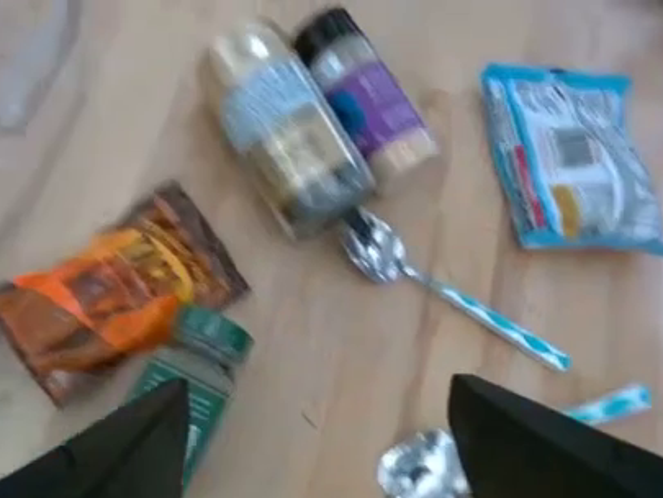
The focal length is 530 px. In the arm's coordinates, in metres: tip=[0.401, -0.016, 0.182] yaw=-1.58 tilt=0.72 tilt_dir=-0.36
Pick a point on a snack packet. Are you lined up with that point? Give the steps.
Snack packet: pixel (113, 290)
Going straight down, the gripper lands at: (186, 442)
Error right in the picture ≈ -0.043 m
Error up in the picture ≈ 0.073 m
Picture right, in the arm's axes = (cos(yaw), sin(yaw)) = (cos(-1.58), sin(-1.58)) = (-0.009, -1.000)
Picture up, in the arm's axes = (-sin(yaw), cos(yaw)) = (1.000, -0.009)
Move = error right * picture right + error up * picture up = -0.043 * (-0.009, -1.000) + 0.073 * (1.000, -0.009) = (0.073, 0.042) m
Goal = tip + move = (0.401, -0.016) + (0.073, 0.042) = (0.474, 0.026) m
Length of the move = sqrt(0.073^2 + 0.042^2) = 0.084 m
Lined up (within 0.02 m)? 0.084 >= 0.02, so no
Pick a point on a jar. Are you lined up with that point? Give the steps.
Jar: pixel (210, 387)
Going straight down, the gripper lands at: (186, 442)
Error right in the picture ≈ 0.004 m
Error up in the picture ≈ 0.023 m
Picture right, in the arm's axes = (cos(yaw), sin(yaw)) = (cos(-1.58), sin(-1.58)) = (-0.009, -1.000)
Picture up, in the arm's axes = (-sin(yaw), cos(yaw)) = (1.000, -0.009)
Move = error right * picture right + error up * picture up = 0.004 * (-0.009, -1.000) + 0.023 * (1.000, -0.009) = (0.023, -0.004) m
Goal = tip + move = (0.401, -0.016) + (0.023, -0.004) = (0.424, -0.020) m
Length of the move = sqrt(0.023^2 + (-0.004)^2) = 0.023 m
Lined up (within 0.02 m)? 0.023 >= 0.02, so no
